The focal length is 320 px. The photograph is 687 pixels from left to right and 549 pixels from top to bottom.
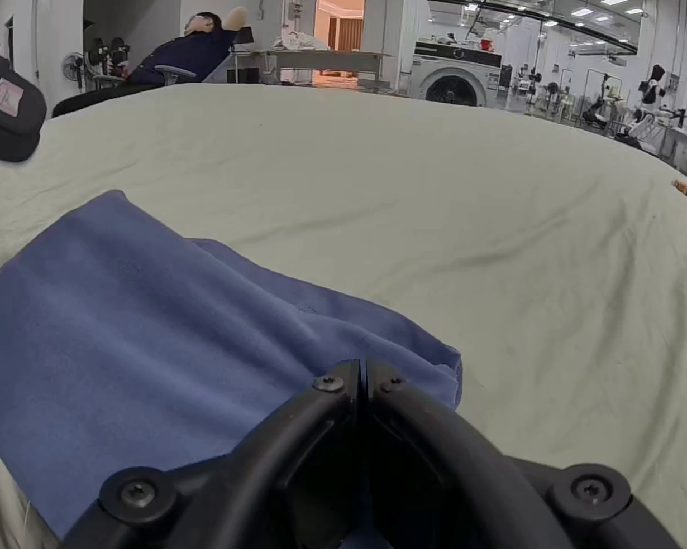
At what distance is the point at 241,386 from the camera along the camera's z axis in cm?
11.0

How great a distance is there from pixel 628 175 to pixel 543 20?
8.297m

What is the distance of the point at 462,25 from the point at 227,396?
29.270 ft

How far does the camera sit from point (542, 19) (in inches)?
187.92

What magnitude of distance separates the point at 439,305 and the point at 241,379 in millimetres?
114

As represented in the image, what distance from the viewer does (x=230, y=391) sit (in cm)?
10.8

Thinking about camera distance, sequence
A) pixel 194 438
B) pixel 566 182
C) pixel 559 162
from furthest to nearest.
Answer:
pixel 559 162, pixel 566 182, pixel 194 438

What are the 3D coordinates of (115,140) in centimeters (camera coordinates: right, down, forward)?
(-40.6, -21.2, 43.0)

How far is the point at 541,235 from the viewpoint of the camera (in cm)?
23.5

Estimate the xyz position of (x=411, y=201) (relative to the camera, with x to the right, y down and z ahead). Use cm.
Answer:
(6.1, -6.6, 27.6)

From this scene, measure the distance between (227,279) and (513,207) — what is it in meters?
0.266

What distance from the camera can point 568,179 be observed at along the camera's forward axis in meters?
0.355

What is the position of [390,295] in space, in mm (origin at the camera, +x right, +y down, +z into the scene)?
(27, 13, 182)

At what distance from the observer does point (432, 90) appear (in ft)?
6.006

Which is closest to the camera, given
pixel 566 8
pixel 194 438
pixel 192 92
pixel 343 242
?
pixel 194 438

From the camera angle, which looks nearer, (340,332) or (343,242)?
(340,332)

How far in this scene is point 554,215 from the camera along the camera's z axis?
0.264 m

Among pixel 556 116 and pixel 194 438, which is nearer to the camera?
pixel 194 438

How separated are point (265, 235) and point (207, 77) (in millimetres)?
1705

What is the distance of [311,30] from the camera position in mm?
5638

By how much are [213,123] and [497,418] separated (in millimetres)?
595

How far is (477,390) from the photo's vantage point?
13.3 cm

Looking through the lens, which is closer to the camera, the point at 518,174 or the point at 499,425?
the point at 499,425
